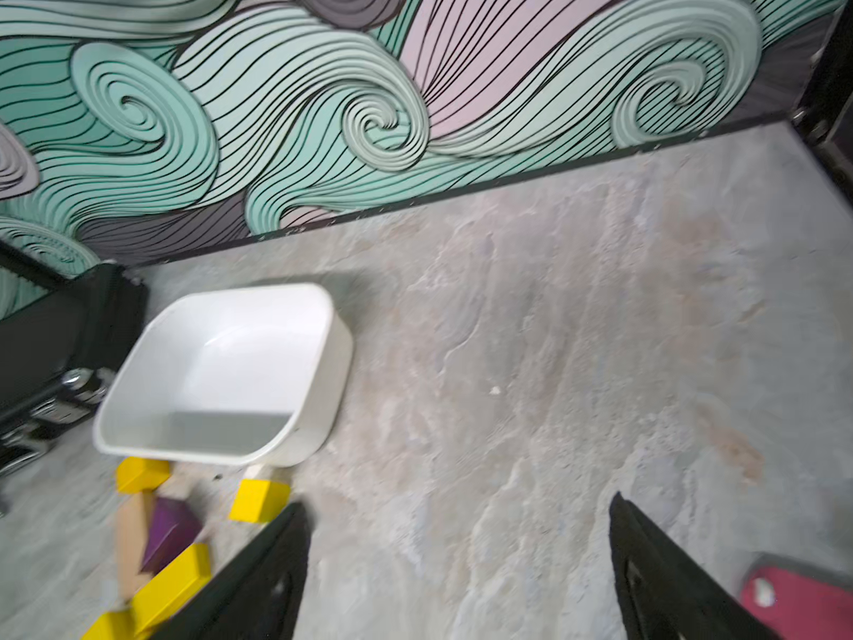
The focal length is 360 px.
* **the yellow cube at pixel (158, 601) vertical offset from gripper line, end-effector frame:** 24 cm down
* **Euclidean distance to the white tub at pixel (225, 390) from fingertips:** 40 cm
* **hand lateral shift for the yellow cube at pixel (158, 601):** 24 cm left
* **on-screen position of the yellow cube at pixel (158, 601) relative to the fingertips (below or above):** below
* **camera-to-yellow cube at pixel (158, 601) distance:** 29 cm
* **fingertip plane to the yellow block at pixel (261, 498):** 14 cm
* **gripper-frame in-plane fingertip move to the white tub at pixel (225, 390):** 25 cm left, 16 cm down
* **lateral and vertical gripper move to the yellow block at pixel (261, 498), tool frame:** 16 cm left, 17 cm down
